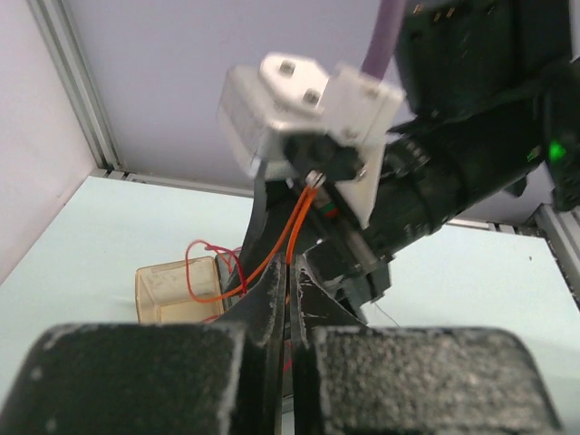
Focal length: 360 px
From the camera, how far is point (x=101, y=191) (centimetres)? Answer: Maybe 52.6 cm.
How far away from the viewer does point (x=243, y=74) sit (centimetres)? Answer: 13.0 cm or so.
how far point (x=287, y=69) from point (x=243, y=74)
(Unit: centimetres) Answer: About 1.6 cm.
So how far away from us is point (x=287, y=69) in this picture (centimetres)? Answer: About 13.0 cm from the camera.
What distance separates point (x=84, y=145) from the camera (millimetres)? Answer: The depth is 553 mm.
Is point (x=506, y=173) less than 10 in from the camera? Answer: yes
